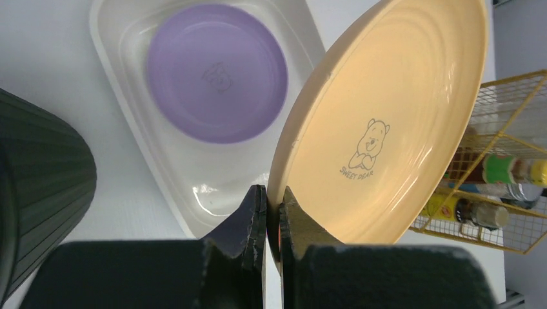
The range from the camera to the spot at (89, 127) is 36.6 cm.
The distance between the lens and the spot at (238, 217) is 9.7 cm.
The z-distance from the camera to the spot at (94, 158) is 36.9 cm.
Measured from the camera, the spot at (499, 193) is 38.9 cm away.
